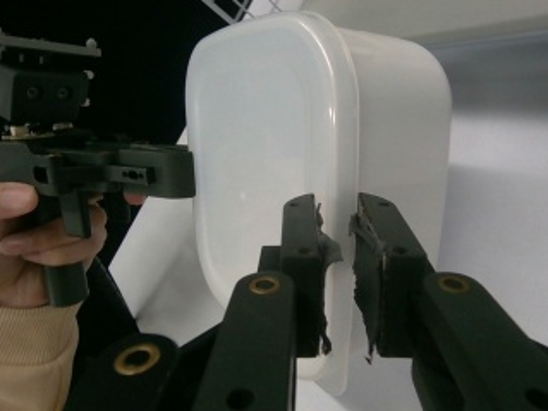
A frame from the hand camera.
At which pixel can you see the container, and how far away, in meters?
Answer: <286, 128>, 0.138 meters
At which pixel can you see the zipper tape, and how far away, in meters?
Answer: No zipper tape in view.
